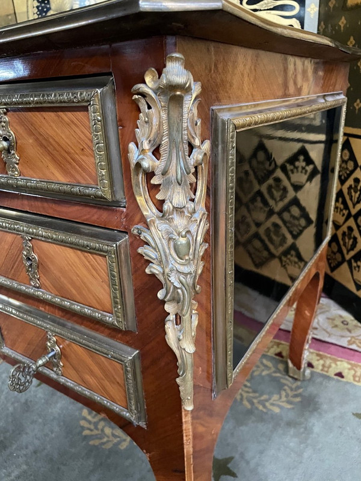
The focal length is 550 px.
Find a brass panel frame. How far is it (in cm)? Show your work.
Position in the image: (226, 207)
Edges: (214, 395), (272, 101)
Span in the image = sqrt((272 - 214)^2 + (395 - 101)^2) = 300 px
Actual span: about 32.2 cm
Depth = focal length * actual span / span in the image = 550 * 32.2 / 300 = 59.0 cm
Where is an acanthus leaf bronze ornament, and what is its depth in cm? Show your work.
Position in the image: (178, 200)
Edges: (166, 58), (188, 409)
Span in the image = sqrt((188 - 166)^2 + (409 - 58)^2) = 352 px
Actual span: about 33.7 cm
Depth = focal length * actual span / span in the image = 550 * 33.7 / 352 = 52.7 cm
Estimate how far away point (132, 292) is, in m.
0.599
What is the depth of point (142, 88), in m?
0.497
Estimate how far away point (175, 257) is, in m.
0.540
